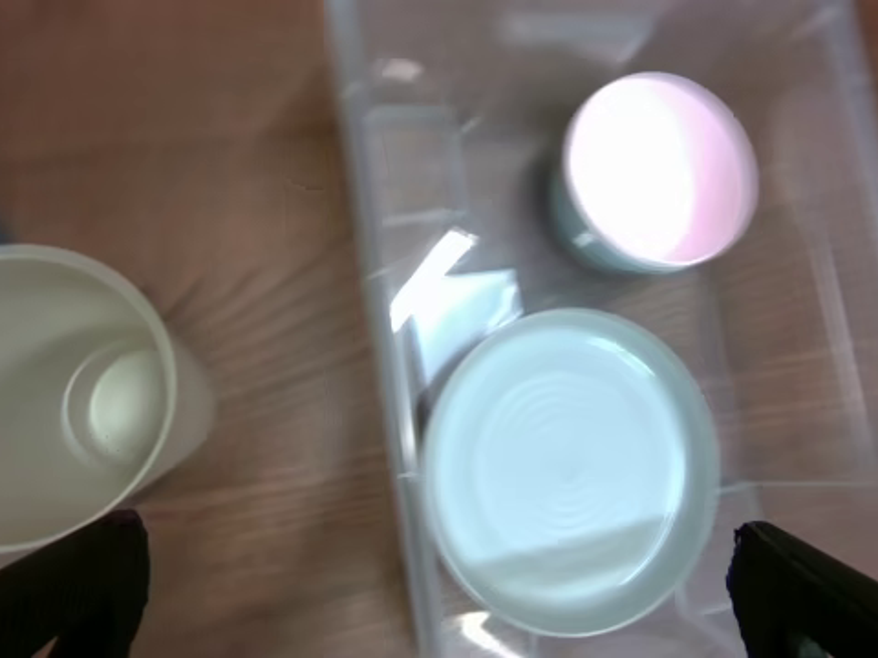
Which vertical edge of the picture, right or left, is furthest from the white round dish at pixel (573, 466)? left
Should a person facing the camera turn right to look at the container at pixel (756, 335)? no
